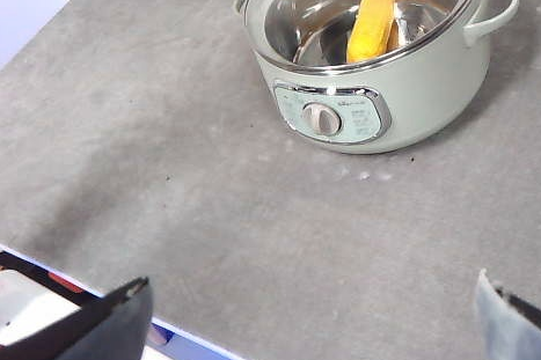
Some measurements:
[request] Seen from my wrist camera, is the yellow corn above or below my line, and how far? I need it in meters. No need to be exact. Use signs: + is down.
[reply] -0.04
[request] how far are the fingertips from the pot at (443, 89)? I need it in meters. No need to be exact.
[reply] 0.40
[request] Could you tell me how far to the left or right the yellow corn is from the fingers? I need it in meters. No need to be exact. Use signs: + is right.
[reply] +0.05
